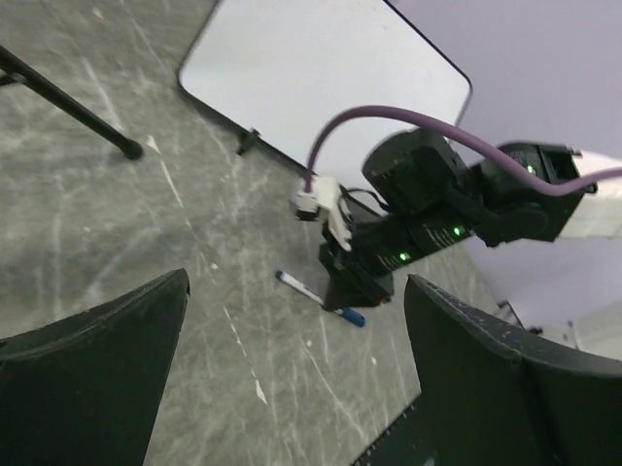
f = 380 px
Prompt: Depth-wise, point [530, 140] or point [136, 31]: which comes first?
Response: Point [136, 31]

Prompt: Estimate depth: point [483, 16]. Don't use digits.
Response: Seventy-five centimetres

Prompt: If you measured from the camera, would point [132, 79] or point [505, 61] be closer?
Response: Point [132, 79]

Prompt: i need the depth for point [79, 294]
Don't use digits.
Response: Thirty-two centimetres

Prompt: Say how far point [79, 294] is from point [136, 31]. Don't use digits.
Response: Thirty-seven centimetres

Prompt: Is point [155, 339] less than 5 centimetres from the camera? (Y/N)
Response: N

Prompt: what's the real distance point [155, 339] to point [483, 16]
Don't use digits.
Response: Eighty-nine centimetres

